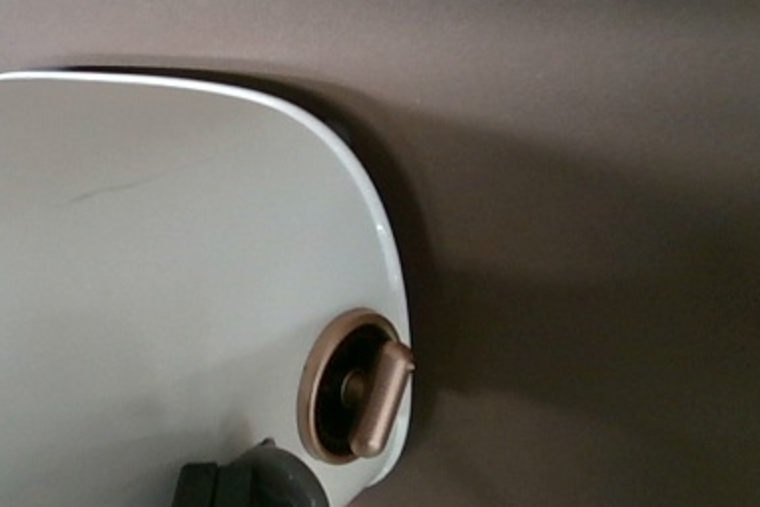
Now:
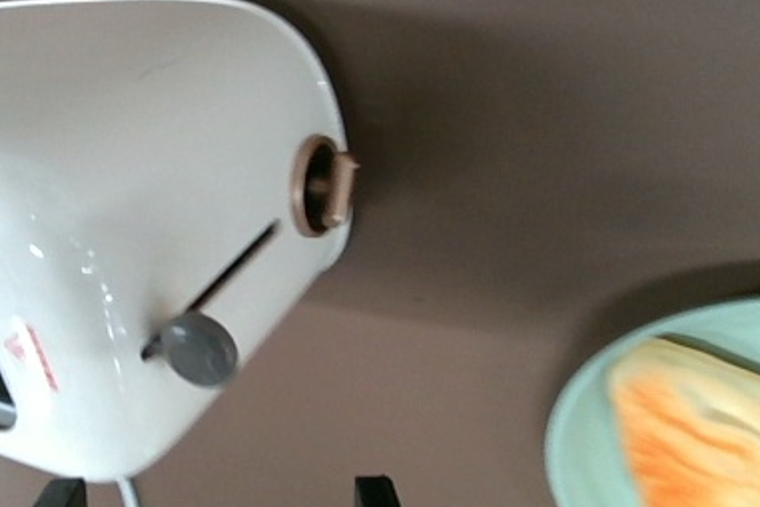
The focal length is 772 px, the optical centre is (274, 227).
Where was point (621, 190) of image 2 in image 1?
out of view
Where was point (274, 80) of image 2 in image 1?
[295, 220]
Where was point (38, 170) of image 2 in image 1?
out of view
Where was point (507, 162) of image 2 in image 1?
[657, 382]
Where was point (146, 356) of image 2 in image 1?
out of view
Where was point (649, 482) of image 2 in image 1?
out of view
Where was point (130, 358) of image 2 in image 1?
out of view
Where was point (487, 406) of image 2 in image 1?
out of view
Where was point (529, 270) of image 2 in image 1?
out of view
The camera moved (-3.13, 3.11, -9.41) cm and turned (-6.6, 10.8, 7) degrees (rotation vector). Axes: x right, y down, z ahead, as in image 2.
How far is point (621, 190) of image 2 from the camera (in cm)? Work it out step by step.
Match in image 1: out of view, so can't triangulate
Estimated depth ~ 28.3 cm
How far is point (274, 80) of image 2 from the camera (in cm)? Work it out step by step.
Match in image 1: (295, 220)
Lens distortion: small
With the camera's turn undone = (295, 220) rotated by (6.6, -10.8, -7) degrees = (142, 136)
Shift in x = 142 - 274 = -132 px
Pixels from centre = 142 - 274 = -132 px
Depth = (focal length * move right - pixels from centre * move ahead) / shift = (772 * (-3.13) - (-132) * (-9.41)) / (-132) = (-2416.36 - 1242.12) / (-132) = -3658.48 / (-132) = 27.7 cm
